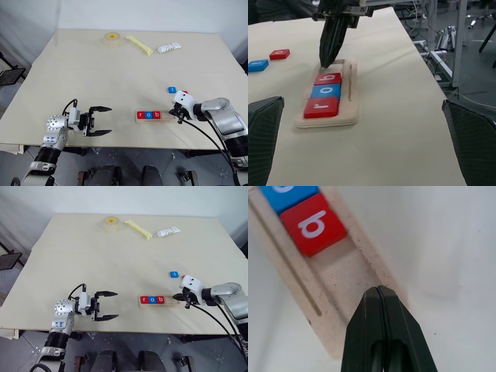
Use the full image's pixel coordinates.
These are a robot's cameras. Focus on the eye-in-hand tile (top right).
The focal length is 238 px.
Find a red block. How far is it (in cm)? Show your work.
Pixel: (280, 55)
Edges: (269, 55), (289, 53)
Size in pixels = √((289 - 269)² + (55 - 53)²) = 20 px
Actual size ≈ 3.7 cm
Depth = focal length · actual size / size in pixels = 238 · 3.7 / 20 = 44.0 cm
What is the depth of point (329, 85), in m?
0.286
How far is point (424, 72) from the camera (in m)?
0.313
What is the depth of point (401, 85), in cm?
28.9
